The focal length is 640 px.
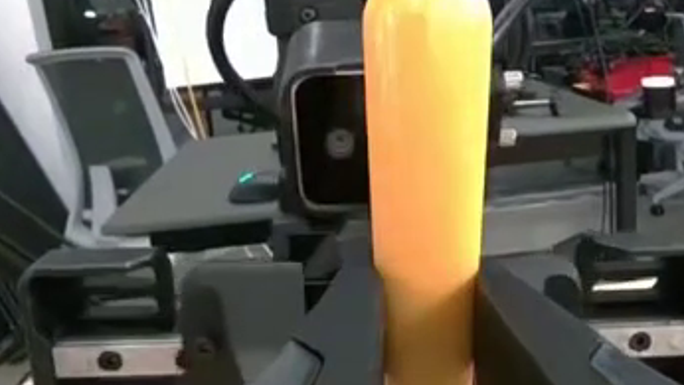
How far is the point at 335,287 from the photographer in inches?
3.59

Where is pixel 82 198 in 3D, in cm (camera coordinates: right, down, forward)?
(-87.1, 1.8, 220.0)

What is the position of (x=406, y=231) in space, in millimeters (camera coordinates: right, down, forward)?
(9, 6, 91)

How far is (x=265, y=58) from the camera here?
2559 mm

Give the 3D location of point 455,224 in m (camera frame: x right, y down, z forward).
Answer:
(0.016, 0.004, 0.091)

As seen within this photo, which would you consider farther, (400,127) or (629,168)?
(629,168)

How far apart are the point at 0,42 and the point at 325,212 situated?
337.5cm

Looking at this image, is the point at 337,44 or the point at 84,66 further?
the point at 84,66

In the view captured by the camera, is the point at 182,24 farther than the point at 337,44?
Yes

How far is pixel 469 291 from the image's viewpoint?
94mm

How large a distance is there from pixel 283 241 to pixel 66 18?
3596 millimetres

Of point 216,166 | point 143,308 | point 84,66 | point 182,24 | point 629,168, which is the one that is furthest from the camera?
point 182,24

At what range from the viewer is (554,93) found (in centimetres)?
102.9

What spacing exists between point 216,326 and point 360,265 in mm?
64

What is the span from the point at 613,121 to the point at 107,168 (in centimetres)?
168.3

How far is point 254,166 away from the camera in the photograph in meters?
1.155

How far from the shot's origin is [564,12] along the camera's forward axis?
323.1 cm

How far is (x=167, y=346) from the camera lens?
172 mm

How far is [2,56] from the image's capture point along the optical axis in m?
3.078

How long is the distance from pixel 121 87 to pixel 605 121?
1.464 m

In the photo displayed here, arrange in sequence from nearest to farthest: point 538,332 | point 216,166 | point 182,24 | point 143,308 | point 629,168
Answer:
point 538,332
point 143,308
point 216,166
point 629,168
point 182,24

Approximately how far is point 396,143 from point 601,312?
115 millimetres

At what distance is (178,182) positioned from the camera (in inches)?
43.77
